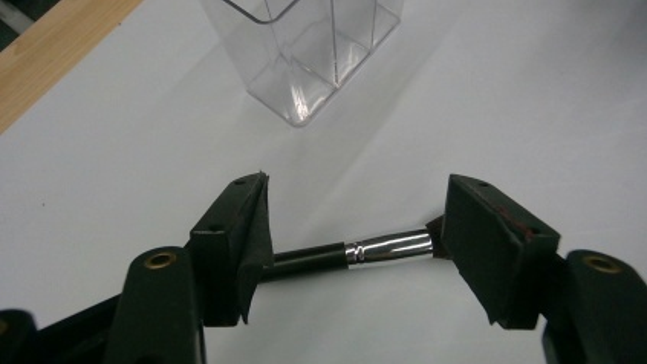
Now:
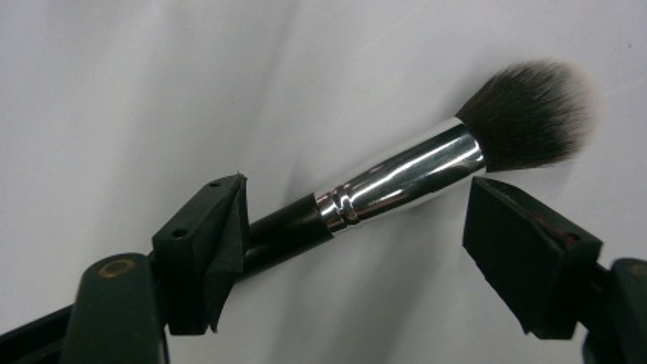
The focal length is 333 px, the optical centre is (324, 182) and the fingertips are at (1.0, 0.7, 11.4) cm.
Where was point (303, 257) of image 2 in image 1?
[325, 281]
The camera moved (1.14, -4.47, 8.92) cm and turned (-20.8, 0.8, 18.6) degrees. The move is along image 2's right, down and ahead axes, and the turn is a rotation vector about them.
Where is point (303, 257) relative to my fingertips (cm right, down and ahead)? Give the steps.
In image 1: (325, 281)
Lens distortion: small
Without the rotation = (325, 281) rotated by (20.8, -0.8, -18.6) degrees = (332, 155)
Shift in y = 155 - 257 = -102 px
Pixels from centre = 155 - 182 = -27 px
Depth = (focal length * move down - pixels from centre * move ahead) / shift = (333 * (-4.47) - (-27) * 8.92) / (-102) = (-1488.51 - (-240.84)) / (-102) = -1247.67 / (-102) = 12.2 cm
Right of the camera = (x - centre x) * depth / focal length = (303 - 324) * 12.2 / 333 = -0.8 cm
Down from the camera = (y - centre y) * depth / focal length = (257 - 182) * 12.2 / 333 = 2.7 cm
Offset = (right, down, depth) - fingertips = (-0.8, 2.7, 12.2) - (1.0, 0.7, 11.4) = (-1.8, 2.0, 0.8) cm
If I closed now, would that point be between the fingertips? no
